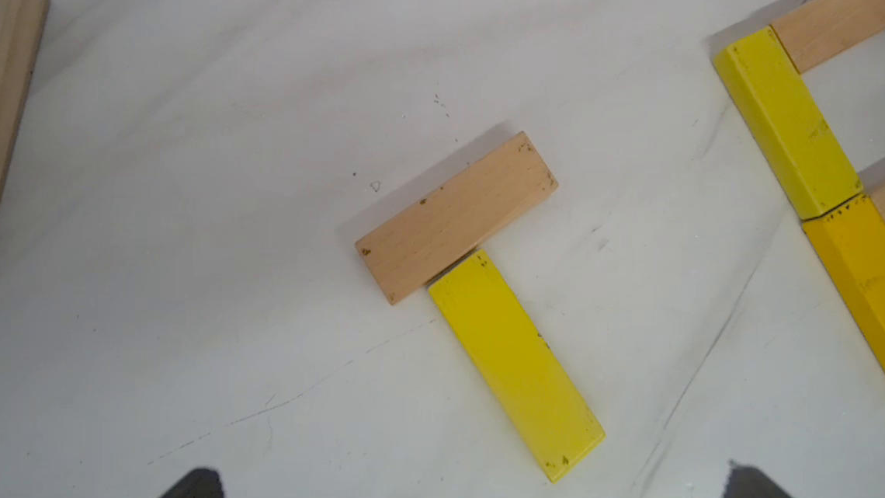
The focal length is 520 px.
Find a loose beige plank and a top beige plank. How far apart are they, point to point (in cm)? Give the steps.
Loose beige plank: at (456, 219), depth ≈ 22.5 cm
Top beige plank: at (847, 14), depth ≈ 27.3 cm
Offset across the image ≈ 22.5 cm
Depth offset = 27.3 − 22.5 = 4.8 cm
Distance = √(offset across the image² + depth offset²) = √(22.5² + 4.8²) = 23.0 cm
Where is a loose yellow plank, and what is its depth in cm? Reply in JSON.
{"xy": [517, 364], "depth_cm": 21.7}
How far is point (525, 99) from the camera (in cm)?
25.6
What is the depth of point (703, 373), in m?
0.240
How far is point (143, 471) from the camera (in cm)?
20.6
